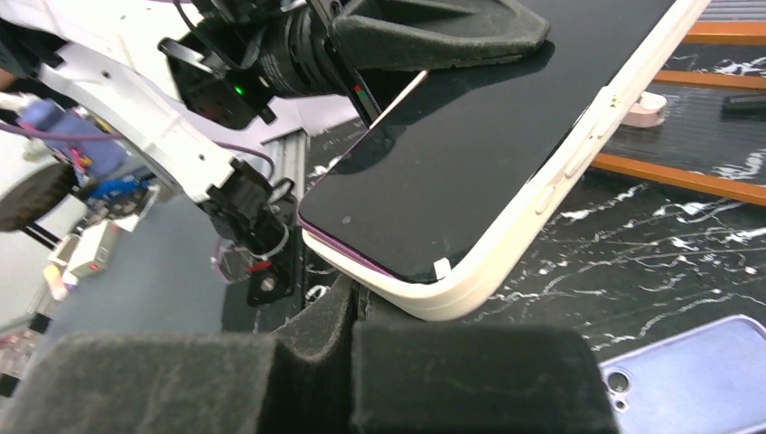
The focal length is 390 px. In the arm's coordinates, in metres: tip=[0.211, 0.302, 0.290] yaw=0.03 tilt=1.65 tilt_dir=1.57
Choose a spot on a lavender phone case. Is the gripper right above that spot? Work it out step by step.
Lavender phone case: at (687, 383)
Going straight down, the gripper lands at: (363, 267)
Offset right in the picture: about 0.171 m
Offset up in the picture: about 0.029 m, after correcting for the viewing angle (in raw pixels, the point is below the landing spot)
Picture right, in the arm's axes = (cos(yaw), sin(yaw)) = (cos(0.03), sin(0.03)) = (1.000, 0.030)
Picture up, in the arm's axes = (-sin(yaw), cos(yaw)) = (-0.030, 1.000)
Move = offset right * picture right + offset up * picture up = 0.171 * (1.000, 0.030) + 0.029 * (-0.030, 1.000) = (0.170, 0.034) m
Target = tip + move = (0.211, 0.302) + (0.170, 0.034) = (0.381, 0.336) m
Distance to move = sqrt(0.170^2 + 0.034^2) = 0.173 m
Lined up (within 0.02 m)? 0.173 >= 0.02, so no
